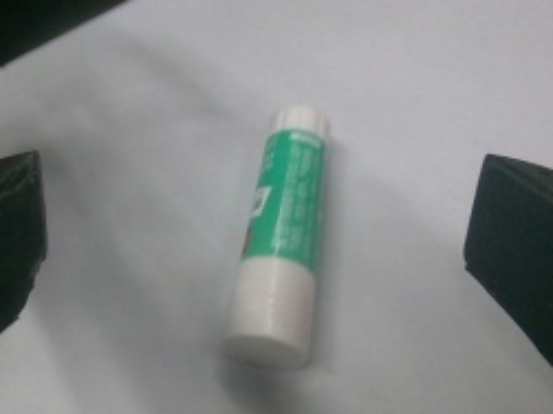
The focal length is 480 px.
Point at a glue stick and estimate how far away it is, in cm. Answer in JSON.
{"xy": [269, 320], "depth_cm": 13.8}
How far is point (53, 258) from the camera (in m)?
0.20
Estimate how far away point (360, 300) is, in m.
0.16
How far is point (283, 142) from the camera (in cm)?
18.5
